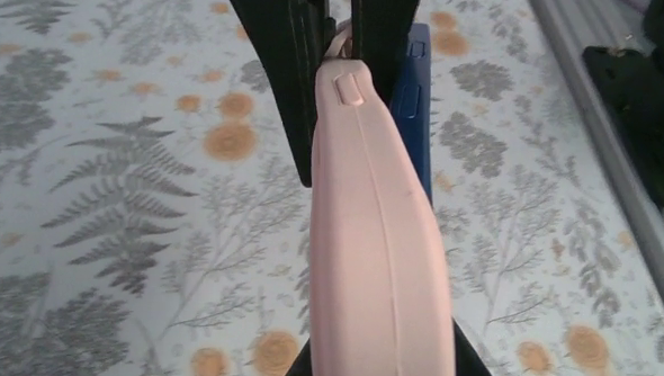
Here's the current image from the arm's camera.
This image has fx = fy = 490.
Input: I'm checking: pixel (245, 50) further than 0.3 metres from the camera?
A. No B. Yes
Output: B.
Input: Which one is deeper in the image, pixel (531, 11) or the pink phone case located at (379, 259)?
A. the pink phone case located at (379, 259) B. pixel (531, 11)
Output: B.
Input: How far is it from the pink phone case located at (379, 259) over to pixel (222, 89)?
A. 0.398 metres B. 0.239 metres C. 0.143 metres
Output: A.
Input: Depth reading at pixel (603, 327)?
A. 0.180 metres B. 0.100 metres C. 0.325 metres D. 0.587 metres
Output: C.
Input: Out of pixel (175, 341) and pixel (429, 242), which is closer in?
A. pixel (429, 242) B. pixel (175, 341)
Output: A.
